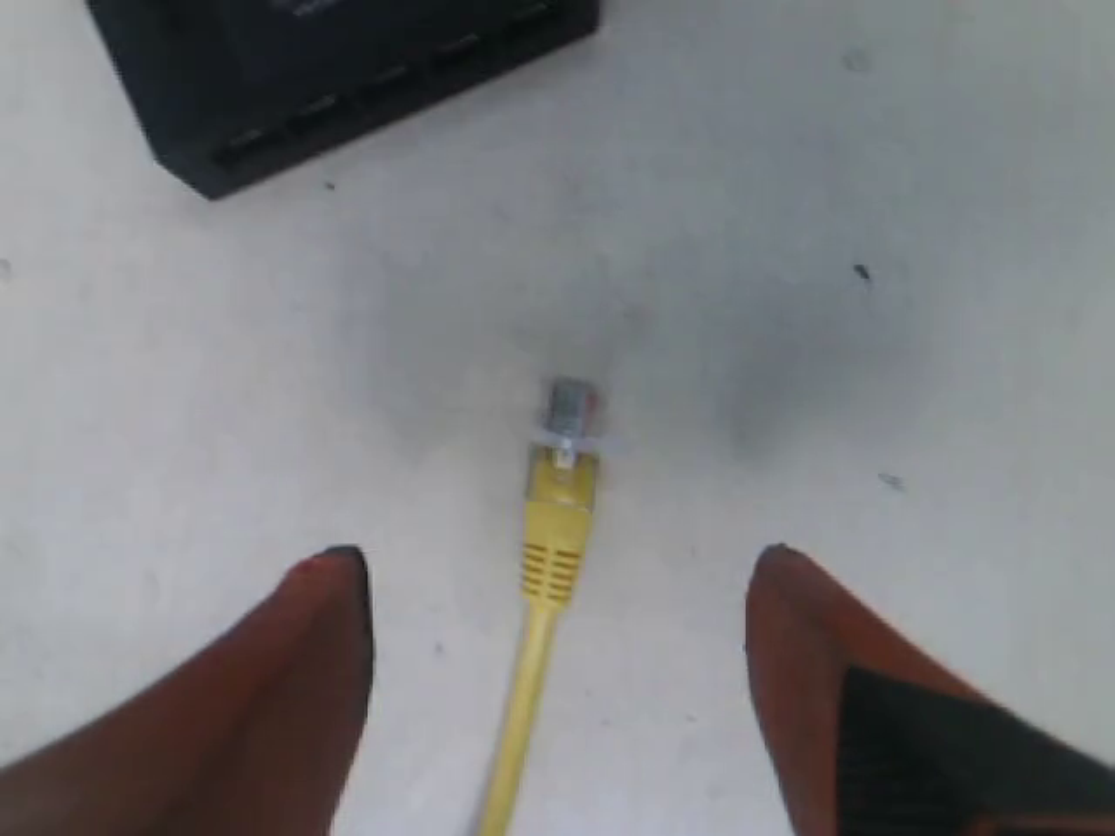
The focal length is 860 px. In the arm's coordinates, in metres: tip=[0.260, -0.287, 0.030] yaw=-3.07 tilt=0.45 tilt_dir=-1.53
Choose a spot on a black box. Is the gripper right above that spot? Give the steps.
Black box: pixel (246, 87)
Where the gripper would land: (561, 576)
Offset right in the picture ≈ -0.053 m
Offset up in the picture ≈ 0.082 m
Picture right, in the arm's axes = (cos(yaw), sin(yaw)) = (cos(-3.07), sin(-3.07)) = (-0.997, -0.072)
Picture up, in the arm's axes = (-sin(yaw), cos(yaw)) = (0.072, -0.997)
Move = offset right * picture right + offset up * picture up = -0.053 * (-0.997, -0.072) + 0.082 * (0.072, -0.997) = (0.059, -0.078) m
New position = tip + move = (0.260, -0.287) + (0.059, -0.078) = (0.319, -0.365) m
Distance to move = sqrt(0.059^2 + (-0.078)^2) = 0.098 m
Lined up (within 0.02 m)? 0.098 >= 0.02, so no
